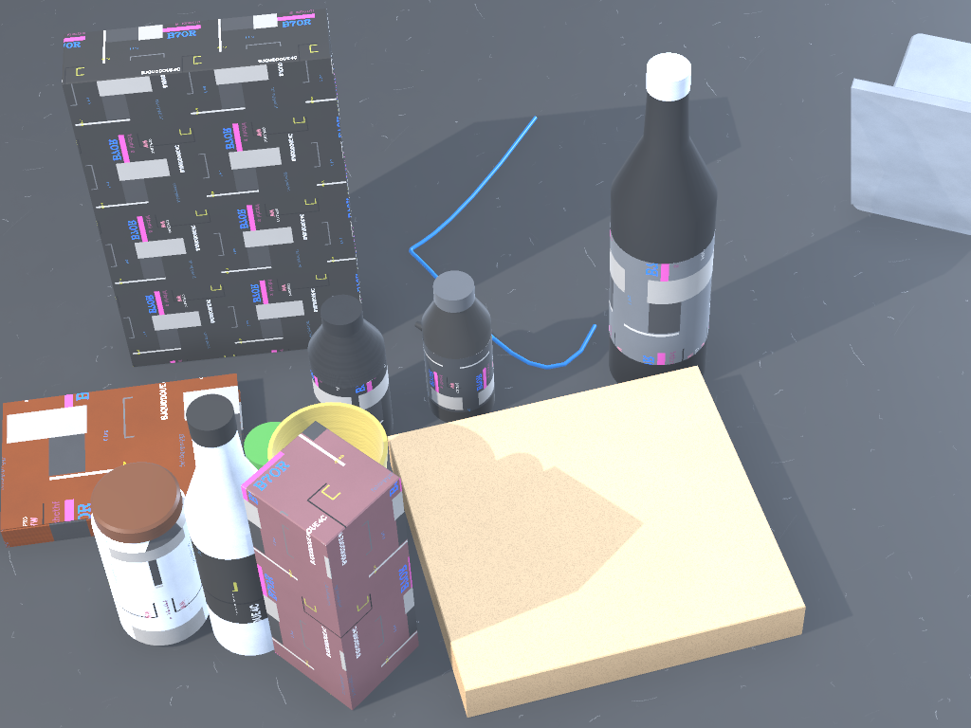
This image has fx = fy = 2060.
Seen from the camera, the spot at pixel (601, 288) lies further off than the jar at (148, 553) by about 0.3 meters.
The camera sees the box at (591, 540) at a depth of 1.5 meters.
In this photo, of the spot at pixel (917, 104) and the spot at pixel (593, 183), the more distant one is the spot at pixel (593, 183).
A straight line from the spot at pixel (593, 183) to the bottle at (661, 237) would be 0.3 meters long.
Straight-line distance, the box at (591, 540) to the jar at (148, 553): 0.3 meters.
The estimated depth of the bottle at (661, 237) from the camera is 1.5 meters.
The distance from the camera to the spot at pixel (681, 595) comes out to 1.4 meters.
